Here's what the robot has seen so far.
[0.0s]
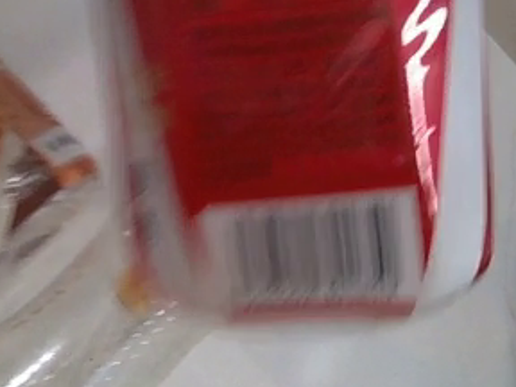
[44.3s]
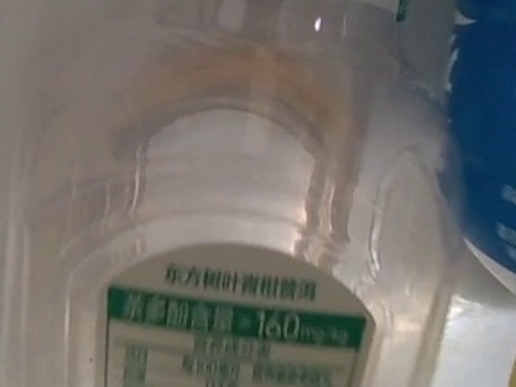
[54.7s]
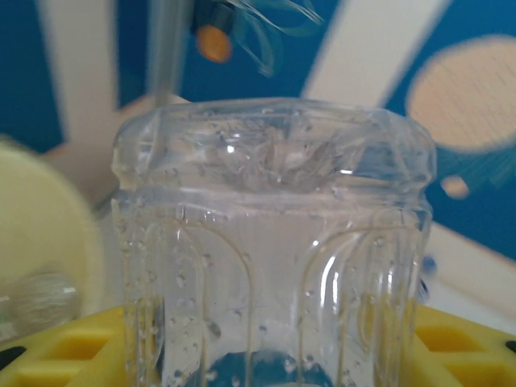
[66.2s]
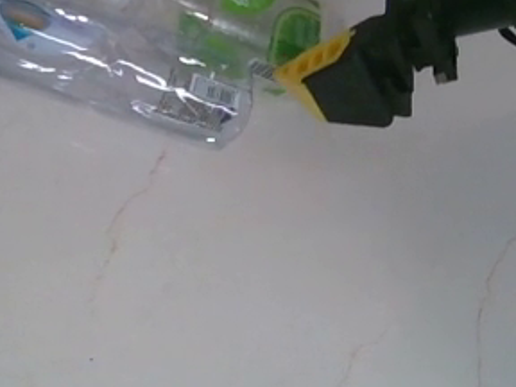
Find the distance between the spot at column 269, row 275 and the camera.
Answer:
approximately 0.428 m
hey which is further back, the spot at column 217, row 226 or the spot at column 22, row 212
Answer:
the spot at column 217, row 226
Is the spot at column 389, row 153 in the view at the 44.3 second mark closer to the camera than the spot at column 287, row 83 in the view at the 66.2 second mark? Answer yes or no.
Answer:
yes
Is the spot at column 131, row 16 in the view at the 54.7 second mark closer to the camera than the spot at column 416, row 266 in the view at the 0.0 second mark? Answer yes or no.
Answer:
no
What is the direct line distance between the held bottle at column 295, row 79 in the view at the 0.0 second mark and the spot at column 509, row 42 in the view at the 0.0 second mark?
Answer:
approximately 0.597 m
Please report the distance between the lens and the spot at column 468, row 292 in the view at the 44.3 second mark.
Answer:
approximately 0.146 m
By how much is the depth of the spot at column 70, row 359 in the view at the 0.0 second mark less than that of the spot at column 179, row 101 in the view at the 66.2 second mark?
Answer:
0.100 m
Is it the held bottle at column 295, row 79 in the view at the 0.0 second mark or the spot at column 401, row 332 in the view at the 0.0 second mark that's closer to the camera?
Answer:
the held bottle at column 295, row 79 in the view at the 0.0 second mark
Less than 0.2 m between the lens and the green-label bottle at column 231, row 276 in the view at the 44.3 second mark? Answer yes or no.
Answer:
yes
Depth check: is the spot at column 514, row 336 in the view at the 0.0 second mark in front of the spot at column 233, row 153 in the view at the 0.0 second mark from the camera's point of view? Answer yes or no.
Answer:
no
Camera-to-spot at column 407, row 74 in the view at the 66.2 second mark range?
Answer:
approximately 0.377 m
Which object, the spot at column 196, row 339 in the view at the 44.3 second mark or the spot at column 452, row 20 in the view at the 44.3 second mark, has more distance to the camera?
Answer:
the spot at column 452, row 20 in the view at the 44.3 second mark
